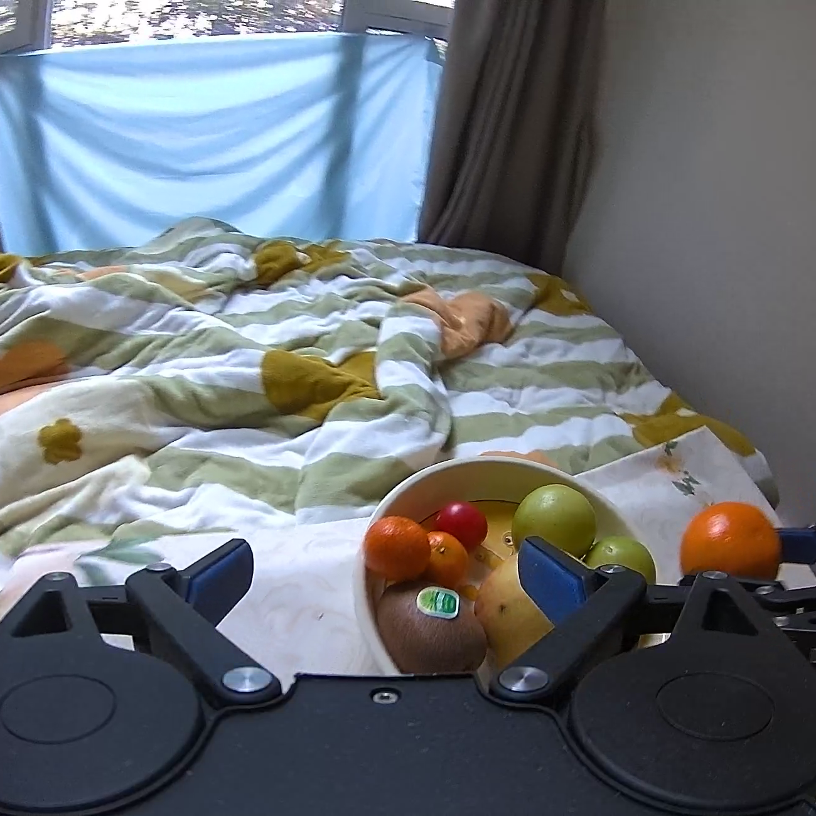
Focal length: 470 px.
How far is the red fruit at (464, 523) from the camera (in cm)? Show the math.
Physical size ~ 3.3 cm
Opposite edges: (441, 509), (485, 537)
Size in pixels = sqrt((485 - 441)**2 + (537 - 509)**2) = 52 px
Depth = focal length * physical size / size in pixels = 470 * 3.3 / 52 = 29.8 cm
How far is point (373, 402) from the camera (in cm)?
57.5
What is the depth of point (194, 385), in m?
0.599
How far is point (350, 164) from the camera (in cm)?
119.7
